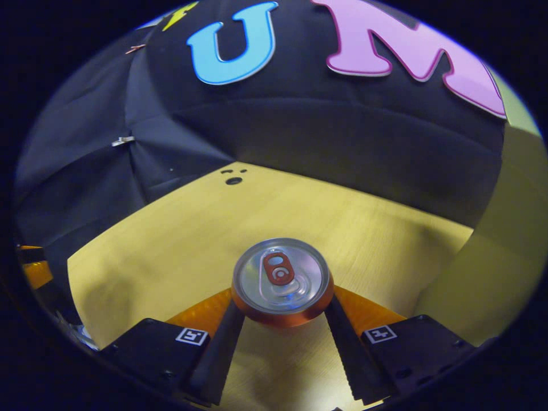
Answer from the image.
Q: Estimate the distance between the camera and the spot at column 202, row 204. I need it in centimetres.
A: 47
Q: Pick the farther one: the spot at column 157, row 107 or the spot at column 341, row 204.
A: spot at column 157, row 107
Q: Taking depth into account, what's the distance between the spot at column 341, row 204 and the spot at column 355, row 150 in centimetres?
A: 15
Q: How much more distant than the spot at column 326, row 264 is the spot at column 355, row 150 in centimetres?
A: 26
